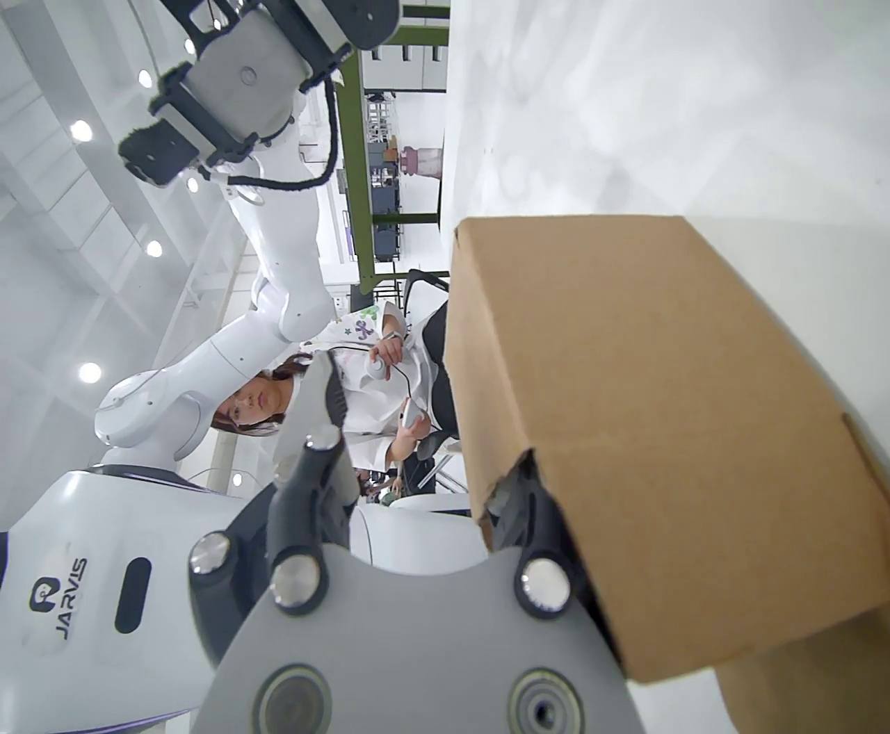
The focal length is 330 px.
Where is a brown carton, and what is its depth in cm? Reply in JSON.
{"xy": [712, 482], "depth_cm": 6.2}
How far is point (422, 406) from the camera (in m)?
0.950
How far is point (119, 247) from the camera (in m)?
4.045
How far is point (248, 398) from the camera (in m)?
0.886
